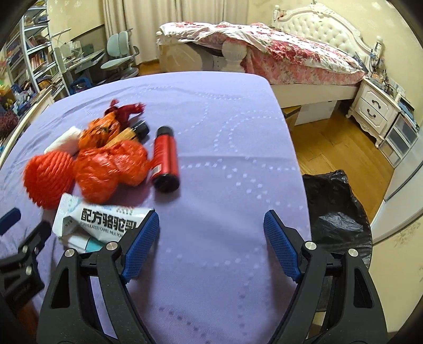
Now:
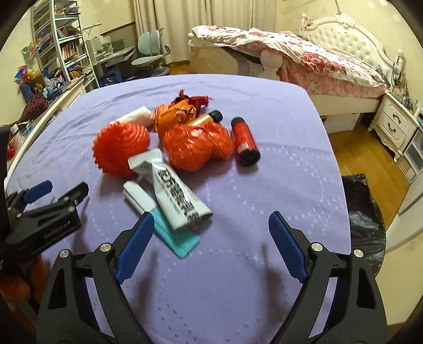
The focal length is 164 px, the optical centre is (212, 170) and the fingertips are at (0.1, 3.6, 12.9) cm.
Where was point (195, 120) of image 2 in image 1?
[114, 137]
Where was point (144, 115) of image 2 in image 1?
[72, 137]
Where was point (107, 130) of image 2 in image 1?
[28, 166]
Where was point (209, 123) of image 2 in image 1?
[121, 142]
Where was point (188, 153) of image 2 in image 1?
[89, 185]
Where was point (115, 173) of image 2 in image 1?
[47, 207]
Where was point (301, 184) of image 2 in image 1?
[238, 214]
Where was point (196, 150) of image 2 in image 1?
[97, 180]
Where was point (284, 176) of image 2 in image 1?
[214, 204]
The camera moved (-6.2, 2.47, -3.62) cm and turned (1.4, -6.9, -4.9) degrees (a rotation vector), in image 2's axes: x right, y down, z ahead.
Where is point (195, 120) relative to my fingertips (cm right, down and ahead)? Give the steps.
In image 1: (114, 137)
Lens distortion: too large to triangulate
Estimated depth ≈ 20.0 cm
Right of the camera ≈ -2.1 cm
Down from the camera ≈ -6.4 cm
From the fingertips = (right, down, depth) − fingertips = (-2.1, -6.4, 20.0) − (0.1, 3.6, 12.9) = (-2.2, -10.0, 7.1) cm
Between the fingers? no
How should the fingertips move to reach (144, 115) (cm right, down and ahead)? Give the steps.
In image 1: (72, 137)
Lens distortion: too large to triangulate
Estimated depth ≈ 21.0 cm
Right of the camera ≈ -9.7 cm
Down from the camera ≈ -7.9 cm
From the fingertips = (right, down, depth) − fingertips = (-9.7, -7.9, 21.0) − (0.1, 3.6, 12.9) = (-9.8, -11.5, 8.1) cm
Between the fingers? no
